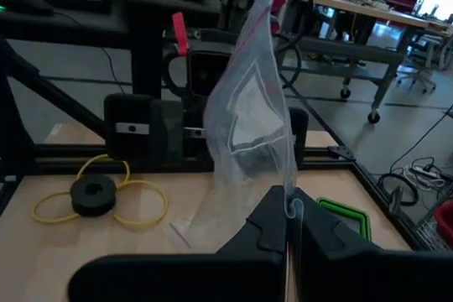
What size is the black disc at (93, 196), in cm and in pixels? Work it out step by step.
Physical size ≈ 7.1 cm
Edge pixels: (93, 174), (93, 216)
Size in pixels = 216 - 174 = 42 px
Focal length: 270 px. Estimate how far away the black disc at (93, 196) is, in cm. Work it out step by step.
Distance from the camera = focal length · physical size / size in pixels = 270 · 7.1 / 42 = 45.6 cm
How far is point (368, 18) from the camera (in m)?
2.676
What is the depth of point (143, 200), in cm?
50.9
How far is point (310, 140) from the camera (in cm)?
80.6
